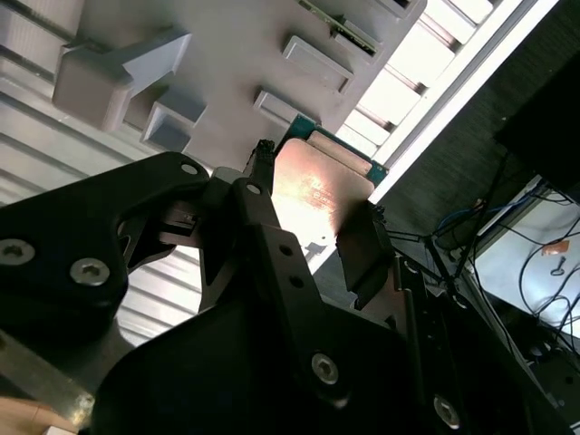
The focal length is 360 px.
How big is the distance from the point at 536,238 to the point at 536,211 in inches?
4.97

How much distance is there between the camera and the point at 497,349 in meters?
0.10

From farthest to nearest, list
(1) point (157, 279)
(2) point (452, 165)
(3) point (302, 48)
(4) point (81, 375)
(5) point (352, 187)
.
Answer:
1. (2) point (452, 165)
2. (1) point (157, 279)
3. (3) point (302, 48)
4. (5) point (352, 187)
5. (4) point (81, 375)

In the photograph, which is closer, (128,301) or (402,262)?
(402,262)

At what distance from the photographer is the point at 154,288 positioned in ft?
1.43

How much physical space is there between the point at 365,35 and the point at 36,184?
0.34 meters

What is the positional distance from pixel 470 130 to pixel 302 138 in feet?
4.00

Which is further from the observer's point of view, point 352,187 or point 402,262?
point 352,187

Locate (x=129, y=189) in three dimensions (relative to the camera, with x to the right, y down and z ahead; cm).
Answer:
(-3.9, -0.6, 8.7)

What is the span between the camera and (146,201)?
0.286ft

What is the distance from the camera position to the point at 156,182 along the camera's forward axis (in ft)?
0.31

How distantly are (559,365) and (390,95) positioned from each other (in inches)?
75.18

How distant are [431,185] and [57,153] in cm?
120.9

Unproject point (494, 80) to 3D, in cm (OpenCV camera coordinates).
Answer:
(62.6, -41.3, 108.2)

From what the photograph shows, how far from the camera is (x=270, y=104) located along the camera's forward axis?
0.965 ft

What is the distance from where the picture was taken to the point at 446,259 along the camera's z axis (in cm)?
136.1

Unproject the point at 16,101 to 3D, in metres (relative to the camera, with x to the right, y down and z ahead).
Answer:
(-0.238, -0.100, 0.312)

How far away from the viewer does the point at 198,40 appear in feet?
0.91

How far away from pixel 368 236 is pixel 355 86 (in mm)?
194

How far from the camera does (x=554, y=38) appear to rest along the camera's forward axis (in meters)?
1.02

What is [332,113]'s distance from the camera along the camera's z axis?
306 millimetres

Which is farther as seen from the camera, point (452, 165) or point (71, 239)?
point (452, 165)

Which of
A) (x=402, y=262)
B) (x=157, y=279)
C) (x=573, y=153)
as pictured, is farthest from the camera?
(x=573, y=153)
